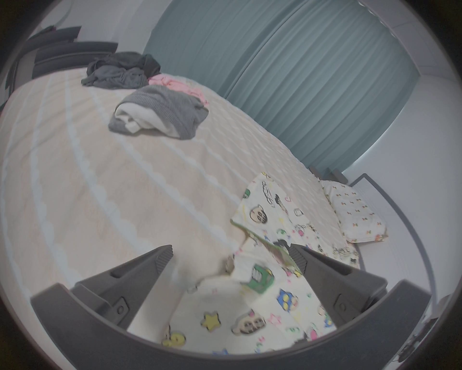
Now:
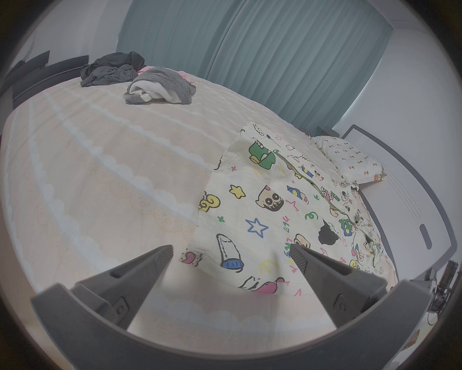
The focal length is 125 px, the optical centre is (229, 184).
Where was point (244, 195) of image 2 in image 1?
[218, 324]
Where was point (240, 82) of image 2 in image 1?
[259, 108]
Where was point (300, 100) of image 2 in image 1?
[316, 138]
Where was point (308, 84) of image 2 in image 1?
[327, 123]
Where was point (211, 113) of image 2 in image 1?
[213, 159]
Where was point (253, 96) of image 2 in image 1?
[269, 126]
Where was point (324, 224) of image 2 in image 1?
[303, 337]
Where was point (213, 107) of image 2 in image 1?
[220, 146]
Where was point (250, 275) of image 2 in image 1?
out of view
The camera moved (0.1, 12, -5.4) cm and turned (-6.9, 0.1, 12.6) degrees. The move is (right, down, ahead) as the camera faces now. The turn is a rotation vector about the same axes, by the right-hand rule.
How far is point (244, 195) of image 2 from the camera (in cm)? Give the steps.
Match in image 1: (218, 324)
Lens distortion: too large to triangulate
Estimated depth ≈ 15.7 cm
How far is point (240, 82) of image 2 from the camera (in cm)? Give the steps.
Match in image 1: (259, 108)
Lens distortion: too large to triangulate
Estimated depth ≈ 114.7 cm
